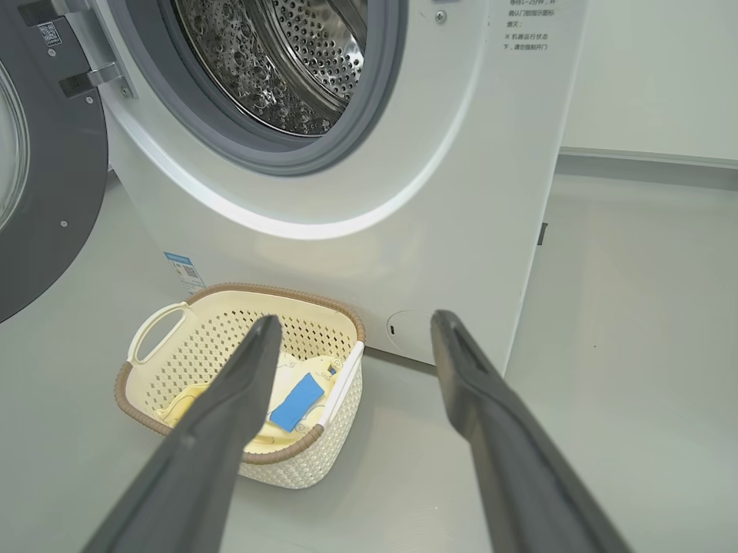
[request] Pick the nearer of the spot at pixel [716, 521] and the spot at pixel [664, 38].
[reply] the spot at pixel [716, 521]
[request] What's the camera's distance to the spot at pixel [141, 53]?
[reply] 40.0 cm
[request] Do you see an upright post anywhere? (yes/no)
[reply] no
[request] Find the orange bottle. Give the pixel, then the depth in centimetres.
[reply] orange bottle not visible
